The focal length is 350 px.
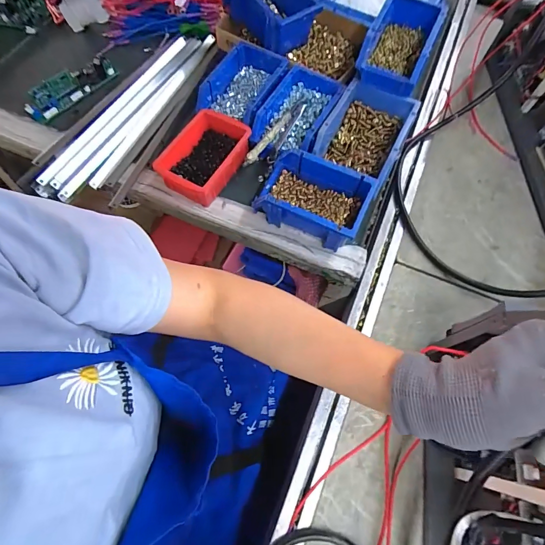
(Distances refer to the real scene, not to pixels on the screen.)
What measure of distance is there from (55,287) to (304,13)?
2.040 ft

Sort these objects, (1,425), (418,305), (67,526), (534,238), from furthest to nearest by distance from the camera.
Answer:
(534,238) > (418,305) > (67,526) > (1,425)

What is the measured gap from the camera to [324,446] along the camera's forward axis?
1.522 feet

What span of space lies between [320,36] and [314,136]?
0.913 ft

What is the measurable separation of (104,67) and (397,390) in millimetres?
743

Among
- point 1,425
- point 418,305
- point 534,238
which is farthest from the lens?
point 534,238

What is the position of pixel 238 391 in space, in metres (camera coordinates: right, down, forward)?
(-0.056, 0.199, 0.580)

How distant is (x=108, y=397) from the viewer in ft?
0.808

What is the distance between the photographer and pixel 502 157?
64.9 centimetres

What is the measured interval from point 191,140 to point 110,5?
0.387m

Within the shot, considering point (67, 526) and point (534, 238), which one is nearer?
point (67, 526)

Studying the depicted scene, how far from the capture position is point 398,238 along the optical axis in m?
0.588

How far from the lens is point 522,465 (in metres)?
0.339

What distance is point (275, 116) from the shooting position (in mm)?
596

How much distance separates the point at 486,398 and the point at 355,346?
0.092 metres

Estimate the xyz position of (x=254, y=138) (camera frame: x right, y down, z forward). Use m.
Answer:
(-0.030, -0.221, 0.574)

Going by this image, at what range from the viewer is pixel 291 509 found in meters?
0.431

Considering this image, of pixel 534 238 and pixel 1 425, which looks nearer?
pixel 1 425

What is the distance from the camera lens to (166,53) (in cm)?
67.1

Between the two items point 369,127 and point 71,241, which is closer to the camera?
point 71,241

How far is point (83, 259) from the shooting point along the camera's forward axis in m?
0.227

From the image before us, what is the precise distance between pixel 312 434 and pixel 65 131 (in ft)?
2.124

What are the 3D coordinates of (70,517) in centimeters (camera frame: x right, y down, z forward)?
(-11.2, 13.6, 19.3)
